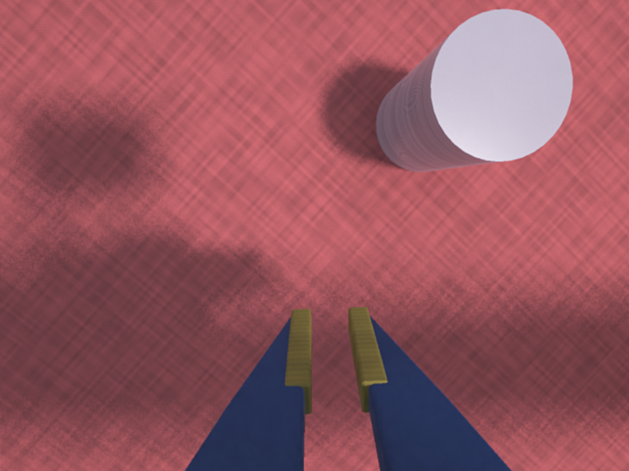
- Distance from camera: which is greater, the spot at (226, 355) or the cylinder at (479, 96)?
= spot at (226, 355)
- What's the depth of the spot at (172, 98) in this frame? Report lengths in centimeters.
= 19.8
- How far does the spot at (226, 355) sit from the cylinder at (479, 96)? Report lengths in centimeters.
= 17.1
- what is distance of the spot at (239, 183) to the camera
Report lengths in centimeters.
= 20.5
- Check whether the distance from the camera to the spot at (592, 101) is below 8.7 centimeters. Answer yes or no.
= No.
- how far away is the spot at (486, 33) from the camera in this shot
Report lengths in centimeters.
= 12.9
